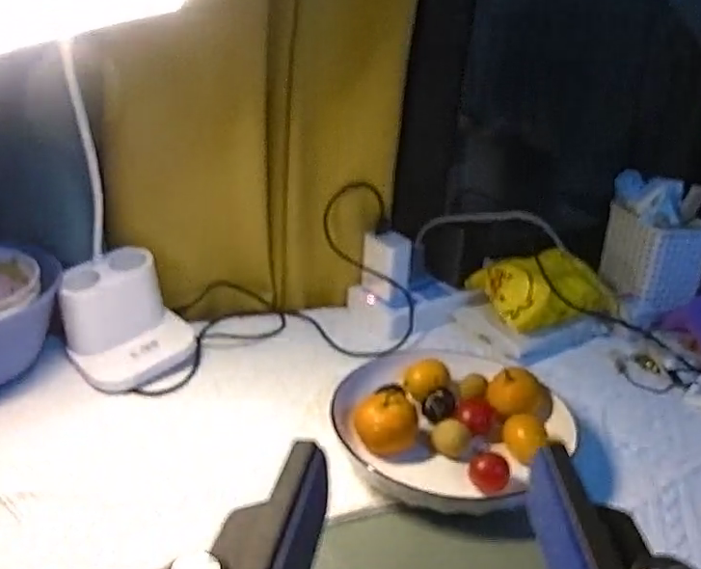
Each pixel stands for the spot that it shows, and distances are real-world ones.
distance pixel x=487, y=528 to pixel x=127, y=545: 22 centimetres
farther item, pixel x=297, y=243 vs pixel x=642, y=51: Pixel x=642, y=51
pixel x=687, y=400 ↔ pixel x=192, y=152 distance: 49 centimetres
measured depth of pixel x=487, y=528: 34 centimetres
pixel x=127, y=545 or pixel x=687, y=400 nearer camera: Pixel x=127, y=545
